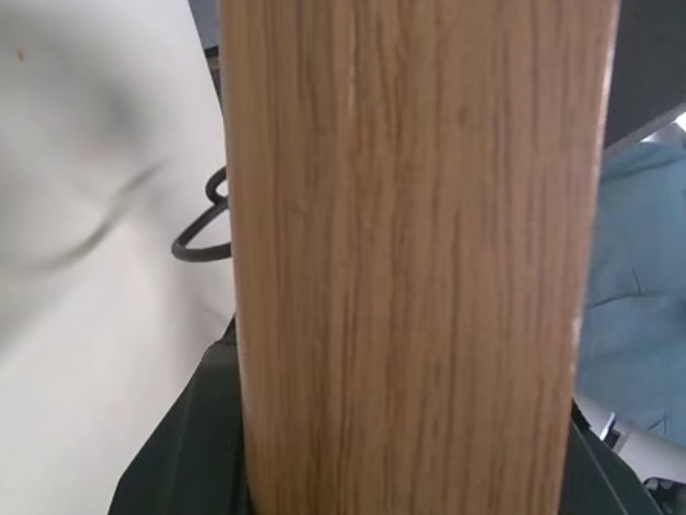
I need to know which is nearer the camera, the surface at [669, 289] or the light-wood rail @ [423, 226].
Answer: The light-wood rail @ [423, 226] is in front.
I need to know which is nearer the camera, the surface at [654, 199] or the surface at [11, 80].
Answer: The surface at [11, 80] is in front.
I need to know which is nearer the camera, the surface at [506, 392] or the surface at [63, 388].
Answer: The surface at [506, 392] is in front.
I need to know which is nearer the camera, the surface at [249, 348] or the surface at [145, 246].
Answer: The surface at [249, 348] is in front.
